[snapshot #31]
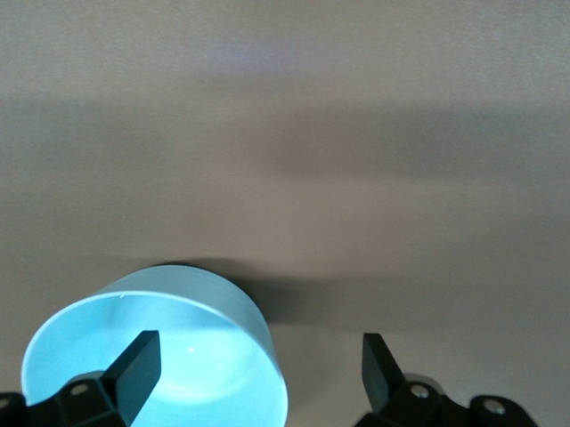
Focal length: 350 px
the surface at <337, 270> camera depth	7.1 inches
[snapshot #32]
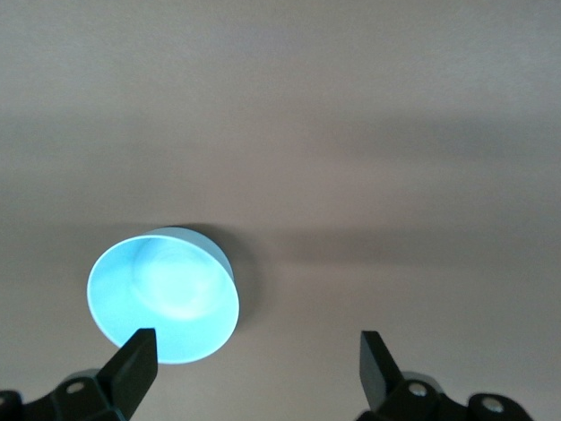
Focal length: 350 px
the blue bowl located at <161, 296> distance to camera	12.6 inches
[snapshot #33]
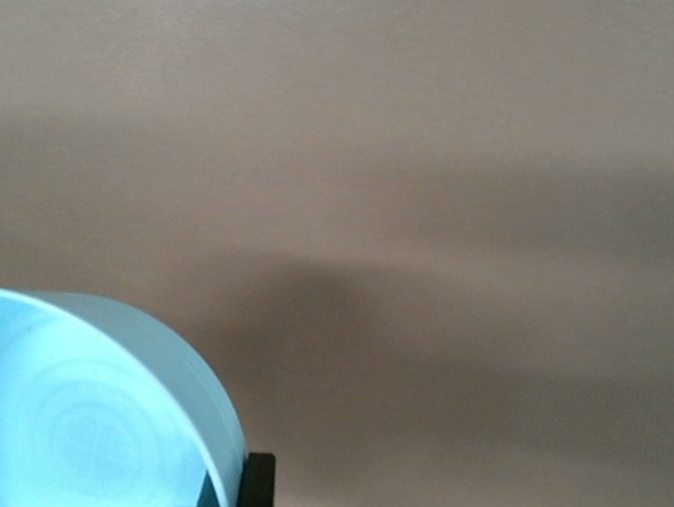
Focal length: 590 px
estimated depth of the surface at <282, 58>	9.1 inches
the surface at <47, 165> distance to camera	10.0 inches
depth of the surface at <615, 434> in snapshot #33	10.0 inches
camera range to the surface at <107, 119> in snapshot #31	6.2 inches
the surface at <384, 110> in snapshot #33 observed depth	9.1 inches
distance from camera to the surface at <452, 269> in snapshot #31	7.1 inches
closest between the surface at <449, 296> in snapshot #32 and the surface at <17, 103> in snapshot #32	the surface at <17, 103> in snapshot #32
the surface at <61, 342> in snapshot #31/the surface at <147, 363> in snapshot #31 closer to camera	the surface at <147, 363> in snapshot #31
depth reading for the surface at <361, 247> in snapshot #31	6.9 inches
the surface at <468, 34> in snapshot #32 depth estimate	9.7 inches
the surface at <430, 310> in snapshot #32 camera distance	12.7 inches
